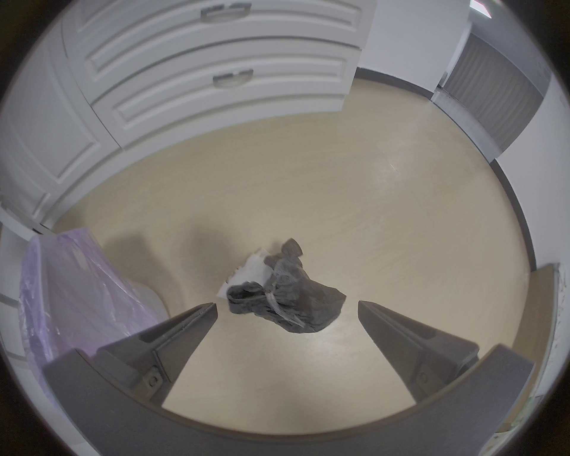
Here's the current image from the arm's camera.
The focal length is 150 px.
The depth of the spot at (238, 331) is 234 mm.
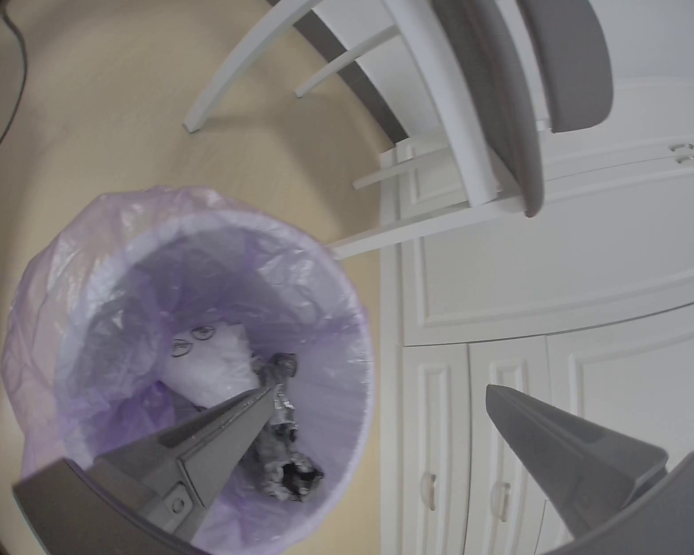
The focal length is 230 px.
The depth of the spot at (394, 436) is 551 mm.
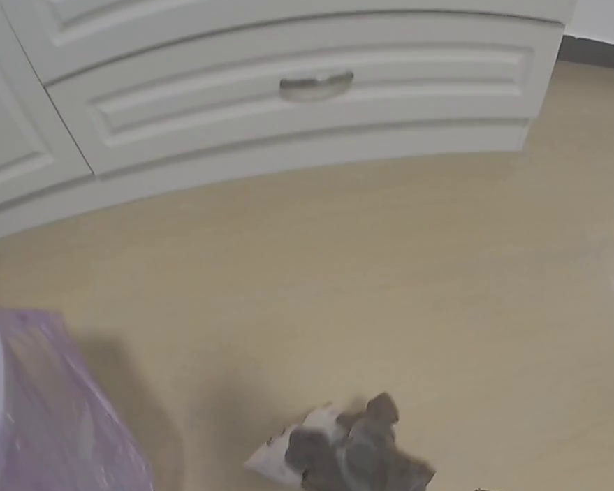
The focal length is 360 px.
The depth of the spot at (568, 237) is 514 mm.
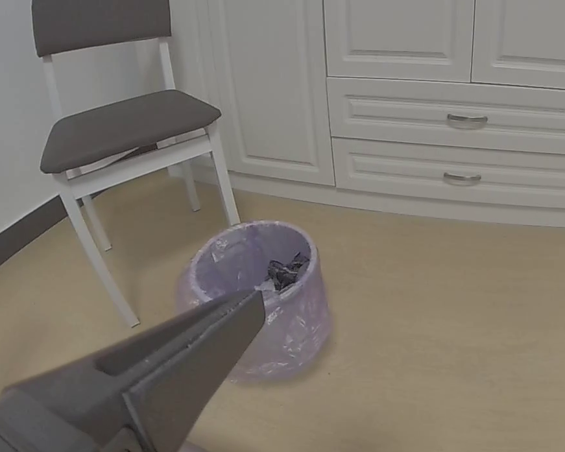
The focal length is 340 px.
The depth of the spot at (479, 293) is 736 mm.
